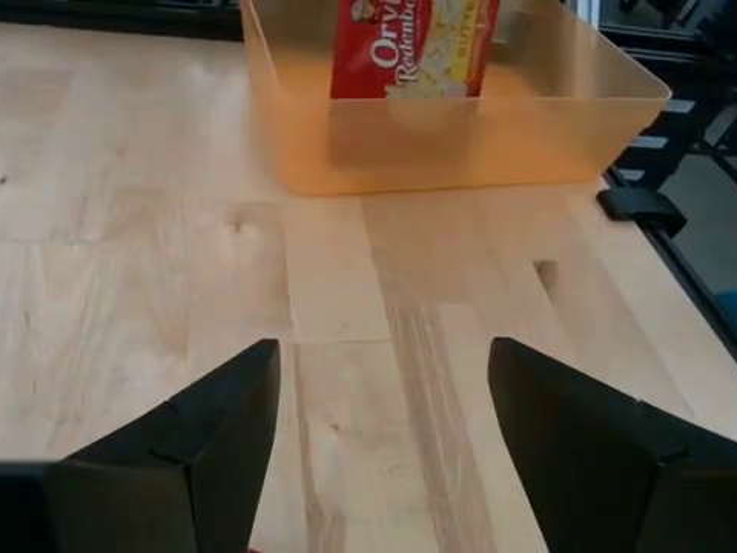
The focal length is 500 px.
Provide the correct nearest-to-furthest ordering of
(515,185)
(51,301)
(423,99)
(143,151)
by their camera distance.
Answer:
(51,301) → (423,99) → (143,151) → (515,185)

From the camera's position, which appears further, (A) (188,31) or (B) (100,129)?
(A) (188,31)

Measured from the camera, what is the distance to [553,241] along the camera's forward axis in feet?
1.01

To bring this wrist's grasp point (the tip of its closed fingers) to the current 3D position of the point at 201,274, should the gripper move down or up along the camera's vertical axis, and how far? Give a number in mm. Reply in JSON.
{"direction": "up", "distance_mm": 21}

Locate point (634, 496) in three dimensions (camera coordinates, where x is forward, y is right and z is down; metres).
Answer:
(0.063, 0.033, 0.027)

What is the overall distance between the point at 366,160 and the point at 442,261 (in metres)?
0.07

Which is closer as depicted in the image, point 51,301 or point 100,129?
point 51,301

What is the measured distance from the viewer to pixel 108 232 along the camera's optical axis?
9.84 inches

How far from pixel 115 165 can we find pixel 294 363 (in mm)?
169

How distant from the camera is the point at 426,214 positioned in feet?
1.00

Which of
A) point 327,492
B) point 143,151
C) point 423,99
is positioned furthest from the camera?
point 143,151

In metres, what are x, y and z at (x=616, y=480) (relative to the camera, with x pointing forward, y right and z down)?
(0.066, 0.032, 0.027)

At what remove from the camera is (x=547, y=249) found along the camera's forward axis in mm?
302

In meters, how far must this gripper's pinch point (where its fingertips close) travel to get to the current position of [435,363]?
0.13

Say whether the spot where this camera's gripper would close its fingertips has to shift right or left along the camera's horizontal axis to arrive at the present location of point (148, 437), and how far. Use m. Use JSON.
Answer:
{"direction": "left", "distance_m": 0.033}

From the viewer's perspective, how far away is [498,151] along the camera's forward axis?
12.12 inches

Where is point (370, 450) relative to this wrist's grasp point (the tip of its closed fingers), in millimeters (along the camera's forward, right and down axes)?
(89, -3, 50)

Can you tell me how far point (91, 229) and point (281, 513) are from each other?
0.17m

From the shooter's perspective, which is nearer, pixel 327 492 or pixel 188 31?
pixel 327 492

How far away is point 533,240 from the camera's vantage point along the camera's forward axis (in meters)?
0.31

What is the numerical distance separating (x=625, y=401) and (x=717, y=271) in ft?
6.43

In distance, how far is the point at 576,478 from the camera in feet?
0.25

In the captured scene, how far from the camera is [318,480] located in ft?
0.61

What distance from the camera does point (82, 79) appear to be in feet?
1.11

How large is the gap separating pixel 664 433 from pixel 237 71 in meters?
0.39

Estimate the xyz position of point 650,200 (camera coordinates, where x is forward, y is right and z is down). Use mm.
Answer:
(343, 189, -51)
